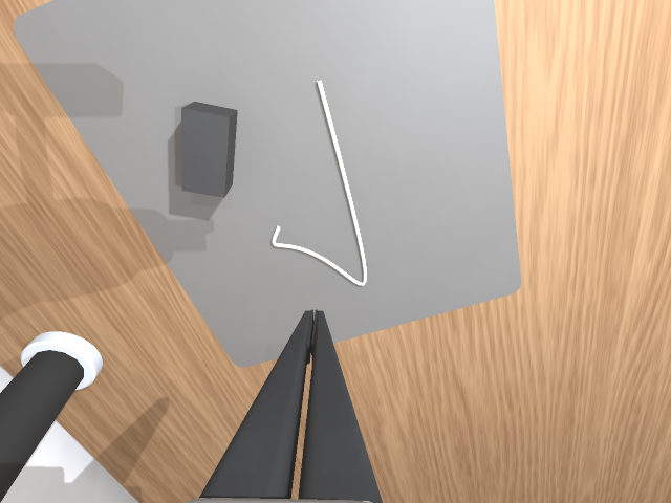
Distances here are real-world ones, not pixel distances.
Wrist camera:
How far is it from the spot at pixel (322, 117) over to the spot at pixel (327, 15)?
About 8.3 centimeters apart.
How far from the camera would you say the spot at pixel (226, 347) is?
Depth: 50.0 centimeters.
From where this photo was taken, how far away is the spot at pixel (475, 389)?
It's 56.0 centimeters away.
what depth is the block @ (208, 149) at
Estimated at 33.2 centimeters.
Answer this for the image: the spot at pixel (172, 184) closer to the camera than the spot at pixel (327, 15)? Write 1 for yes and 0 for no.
0
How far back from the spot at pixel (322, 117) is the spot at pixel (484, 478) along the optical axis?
32.5 centimeters farther.
